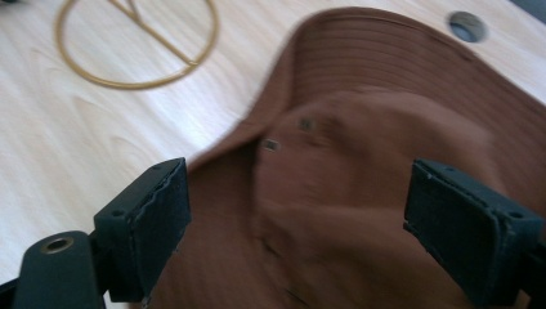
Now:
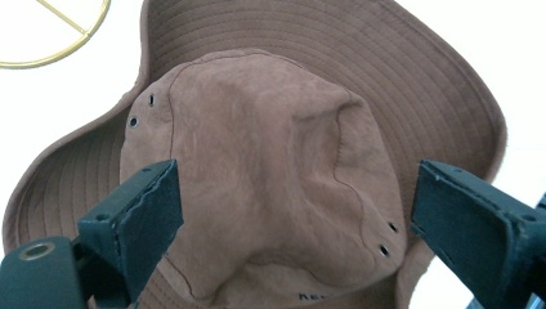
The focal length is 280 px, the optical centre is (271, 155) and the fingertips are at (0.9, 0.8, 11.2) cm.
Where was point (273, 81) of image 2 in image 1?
[443, 117]
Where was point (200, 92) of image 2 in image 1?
[373, 118]
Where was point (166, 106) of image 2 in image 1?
[325, 130]
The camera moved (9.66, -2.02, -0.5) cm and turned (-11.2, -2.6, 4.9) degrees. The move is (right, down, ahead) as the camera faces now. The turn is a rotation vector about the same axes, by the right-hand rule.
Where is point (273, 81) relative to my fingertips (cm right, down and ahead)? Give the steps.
Match in image 1: (443, 117)
Lens distortion: small
Corrected for the turn = (443, 117) rotated by (11.2, 2.6, -4.9) degrees = (464, 40)
Shift in x = 464 − 273 = 191 px
Pixels from centre = 464 − 271 = 193 px
Depth = (focal length × move right − pixels from centre × move ahead) ÷ shift = (280 × 9.66 − 193 × (-0.5)) ÷ 191 = (2704.8 − (-96.5)) ÷ 191 = 2801.3 ÷ 191 = 14.7 cm
Right of the camera = (x − centre x) × depth ÷ focal length = (273 − 271) × 14.7 ÷ 280 = 0.1 cm
Down from the camera = (y − centre y) × depth ÷ focal length = (81 − 155) × 14.7 ÷ 280 = -3.9 cm
Offset = (right, down, depth) − fingertips = (0.1, -3.9, 14.7) − (0.9, 0.8, 11.2) = (-0.8, -4.7, 3.5) cm
Would closing now pinch that exact spot? no
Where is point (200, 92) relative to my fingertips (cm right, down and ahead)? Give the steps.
Match in image 1: (373, 118)
Lens distortion: small
Corrected for the turn = (373, 118) rotated by (11.2, 2.6, -4.9) degrees = (387, 49)
Shift in x = 387 − 200 = 187 px
Pixels from centre = 387 − 271 = 116 px
Depth = (focal length × move right − pixels from centre × move ahead) ÷ shift = (280 × 9.66 − 116 × (-0.5)) ÷ 187 = (2704.8 − (-58)) ÷ 187 = 2762.8 ÷ 187 = 14.8 cm
Right of the camera = (x − centre x) × depth ÷ focal length = (200 − 271) × 14.8 ÷ 280 = -3.8 cm
Down from the camera = (y − centre y) × depth ÷ focal length = (92 − 155) × 14.8 ÷ 280 = -3.3 cm
Offset = (right, down, depth) − fingertips = (-3.8, -3.3, 14.8) − (0.9, 0.8, 11.2) = (-4.7, -4.1, 3.6) cm
Would closing now pinch that exact spot? no
